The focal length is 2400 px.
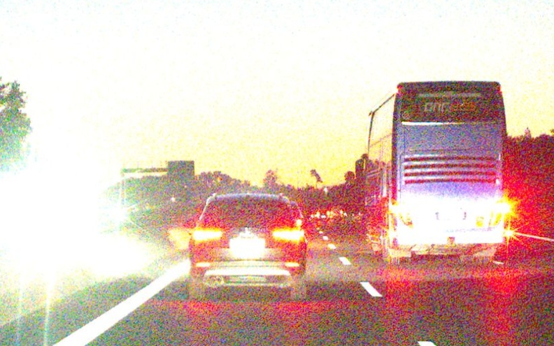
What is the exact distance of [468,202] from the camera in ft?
167

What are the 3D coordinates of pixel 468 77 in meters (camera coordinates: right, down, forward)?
(4.07, -2.02, 51.00)

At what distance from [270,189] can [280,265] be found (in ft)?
4.97

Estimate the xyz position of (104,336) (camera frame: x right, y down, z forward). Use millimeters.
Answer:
(-1821, 1720, 25310)

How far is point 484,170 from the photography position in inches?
2003

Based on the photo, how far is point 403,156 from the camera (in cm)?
5656

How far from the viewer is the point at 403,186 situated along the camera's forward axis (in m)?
56.7

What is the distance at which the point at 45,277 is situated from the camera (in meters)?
32.4

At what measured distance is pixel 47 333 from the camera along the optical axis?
2541cm

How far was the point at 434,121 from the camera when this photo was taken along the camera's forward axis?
167 feet

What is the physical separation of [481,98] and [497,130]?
75 centimetres

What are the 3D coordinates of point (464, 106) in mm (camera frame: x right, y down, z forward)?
(3967, -1405, 50894)

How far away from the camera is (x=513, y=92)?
167 ft

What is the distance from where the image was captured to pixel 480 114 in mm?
50911
